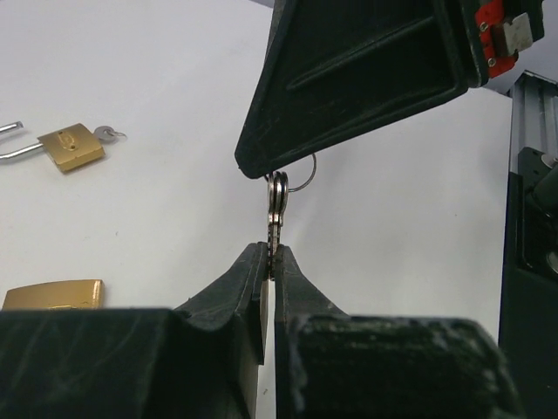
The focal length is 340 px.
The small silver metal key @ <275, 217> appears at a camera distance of 134 mm.
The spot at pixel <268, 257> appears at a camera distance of 130 mm.
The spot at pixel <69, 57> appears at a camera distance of 407 mm.
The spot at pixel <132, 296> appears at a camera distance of 241 mm.
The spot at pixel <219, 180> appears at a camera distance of 321 mm.
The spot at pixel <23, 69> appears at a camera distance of 379 mm.
